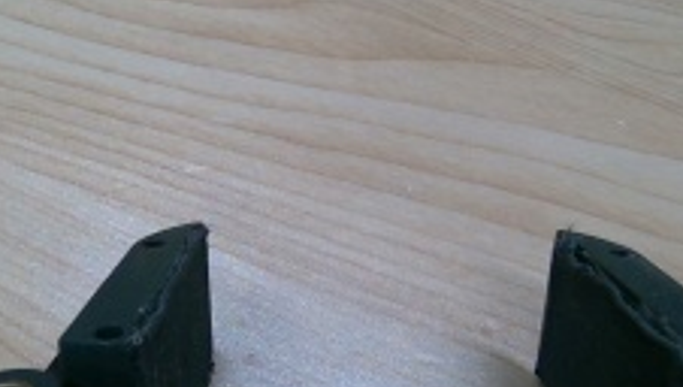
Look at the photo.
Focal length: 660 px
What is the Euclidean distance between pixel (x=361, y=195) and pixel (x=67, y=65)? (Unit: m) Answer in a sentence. The distance of pixel (x=361, y=195) from pixel (x=67, y=65) is about 0.075 metres.
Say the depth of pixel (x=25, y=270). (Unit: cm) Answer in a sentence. The camera is separated from pixel (x=25, y=270) by 11.3 centimetres.
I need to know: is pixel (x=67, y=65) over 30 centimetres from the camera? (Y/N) N
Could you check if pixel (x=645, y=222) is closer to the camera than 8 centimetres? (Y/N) N
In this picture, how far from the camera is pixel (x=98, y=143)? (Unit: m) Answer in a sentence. Pixel (x=98, y=143) lies at roughly 0.135 metres from the camera.
